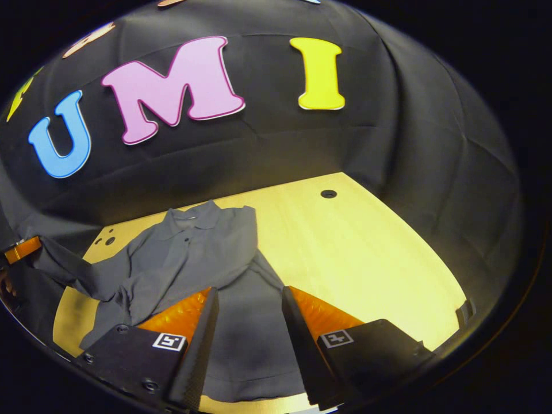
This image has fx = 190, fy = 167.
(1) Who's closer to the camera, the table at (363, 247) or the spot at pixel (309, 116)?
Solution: the table at (363, 247)
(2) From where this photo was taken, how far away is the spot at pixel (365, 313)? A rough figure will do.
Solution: 22 cm
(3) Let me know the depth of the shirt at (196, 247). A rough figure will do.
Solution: 42 cm
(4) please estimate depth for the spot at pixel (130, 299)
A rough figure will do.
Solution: 26 cm
